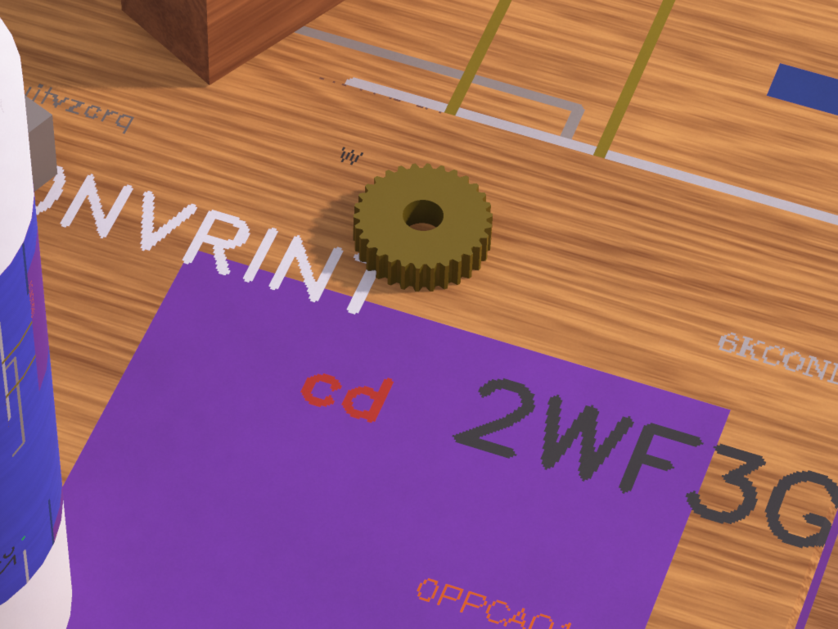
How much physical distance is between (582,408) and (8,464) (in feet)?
0.604

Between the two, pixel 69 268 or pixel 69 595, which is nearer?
pixel 69 595

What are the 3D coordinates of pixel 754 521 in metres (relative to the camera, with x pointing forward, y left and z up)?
(0.870, -0.085, -0.053)

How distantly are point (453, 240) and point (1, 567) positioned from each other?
7.12 inches

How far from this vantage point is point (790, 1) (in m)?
0.988

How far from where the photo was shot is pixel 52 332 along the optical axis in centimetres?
90.4

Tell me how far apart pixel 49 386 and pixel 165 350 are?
12.3 centimetres

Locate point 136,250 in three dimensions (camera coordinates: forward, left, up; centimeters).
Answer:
(92.3, 7.6, 1.7)

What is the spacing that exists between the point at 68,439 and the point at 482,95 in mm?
164

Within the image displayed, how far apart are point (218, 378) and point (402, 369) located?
48 mm

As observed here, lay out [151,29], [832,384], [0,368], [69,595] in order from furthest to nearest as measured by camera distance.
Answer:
1. [151,29]
2. [832,384]
3. [69,595]
4. [0,368]

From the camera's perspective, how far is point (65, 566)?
0.832 meters

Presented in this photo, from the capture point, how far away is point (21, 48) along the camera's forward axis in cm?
96.9

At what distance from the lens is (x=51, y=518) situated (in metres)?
0.805

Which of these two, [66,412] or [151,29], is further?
[151,29]

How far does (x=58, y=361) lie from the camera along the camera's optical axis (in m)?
0.898

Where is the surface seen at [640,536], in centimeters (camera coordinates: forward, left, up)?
(86.7, -5.6, -5.6)

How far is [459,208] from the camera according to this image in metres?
0.922

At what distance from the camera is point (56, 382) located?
89.3 centimetres

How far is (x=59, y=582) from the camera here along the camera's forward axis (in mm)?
827

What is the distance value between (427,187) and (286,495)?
0.340 ft

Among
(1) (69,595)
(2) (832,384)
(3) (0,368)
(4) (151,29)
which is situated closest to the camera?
(3) (0,368)
